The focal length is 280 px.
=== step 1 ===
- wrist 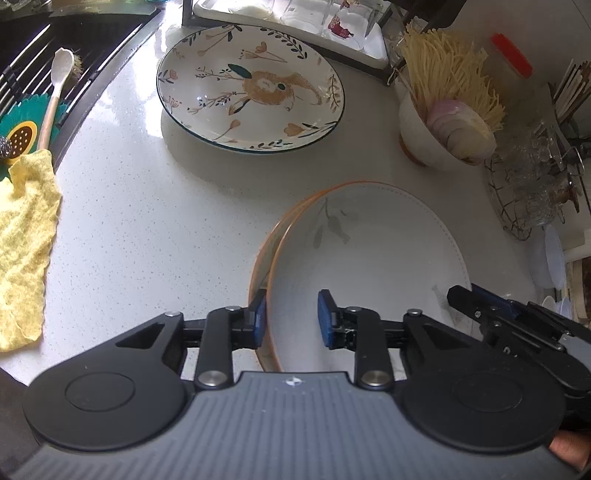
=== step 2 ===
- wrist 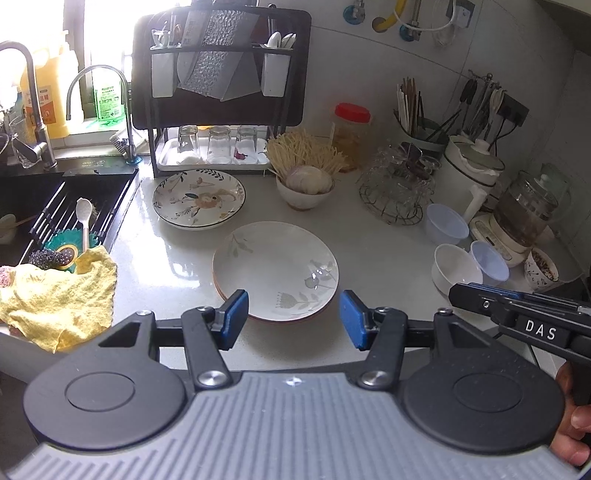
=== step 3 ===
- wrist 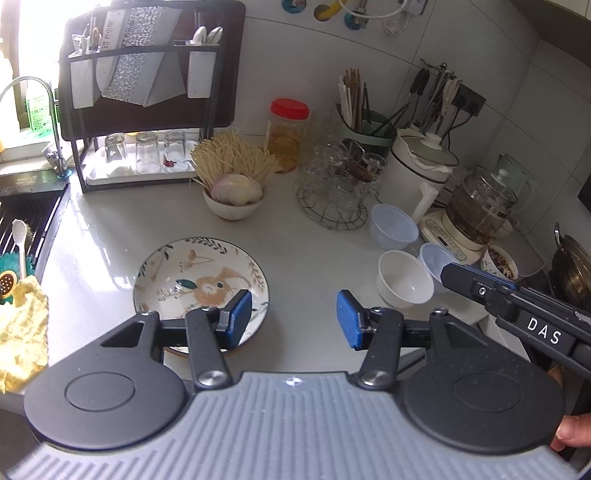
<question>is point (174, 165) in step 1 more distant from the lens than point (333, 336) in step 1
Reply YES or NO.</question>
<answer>YES</answer>
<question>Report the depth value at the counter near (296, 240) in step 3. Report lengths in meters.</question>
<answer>0.520 metres</answer>
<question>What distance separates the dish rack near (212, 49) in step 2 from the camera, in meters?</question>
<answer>0.408 metres</answer>
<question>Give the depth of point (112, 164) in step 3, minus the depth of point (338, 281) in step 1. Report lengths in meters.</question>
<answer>0.313 metres</answer>
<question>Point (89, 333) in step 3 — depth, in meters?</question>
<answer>0.286 metres</answer>
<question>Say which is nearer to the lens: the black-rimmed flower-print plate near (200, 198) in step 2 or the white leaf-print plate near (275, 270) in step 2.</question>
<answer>The white leaf-print plate</answer>
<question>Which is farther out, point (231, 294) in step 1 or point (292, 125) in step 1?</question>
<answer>Point (292, 125) in step 1</answer>
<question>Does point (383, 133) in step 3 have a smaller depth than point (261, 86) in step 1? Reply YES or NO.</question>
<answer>NO</answer>
